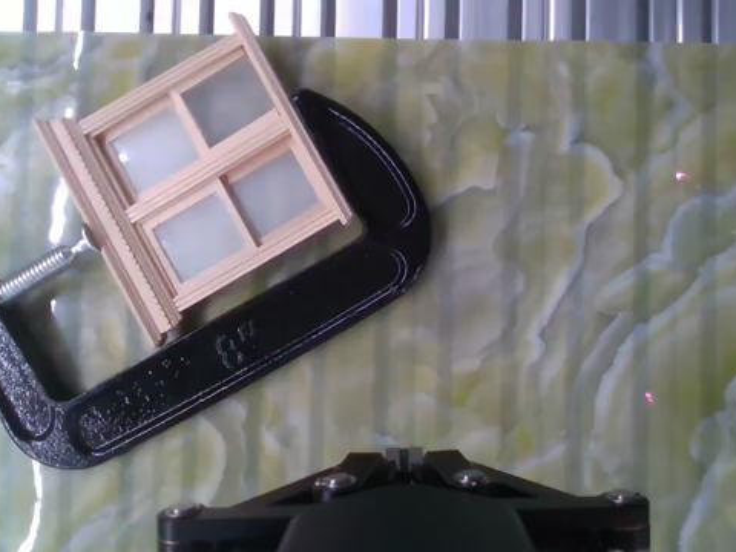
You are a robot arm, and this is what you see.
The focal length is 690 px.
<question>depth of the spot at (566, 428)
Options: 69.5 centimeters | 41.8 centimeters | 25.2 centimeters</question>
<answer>41.8 centimeters</answer>
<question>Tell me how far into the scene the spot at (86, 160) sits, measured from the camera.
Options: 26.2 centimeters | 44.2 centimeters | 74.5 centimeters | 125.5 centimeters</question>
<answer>44.2 centimeters</answer>
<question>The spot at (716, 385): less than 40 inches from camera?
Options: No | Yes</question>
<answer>Yes</answer>
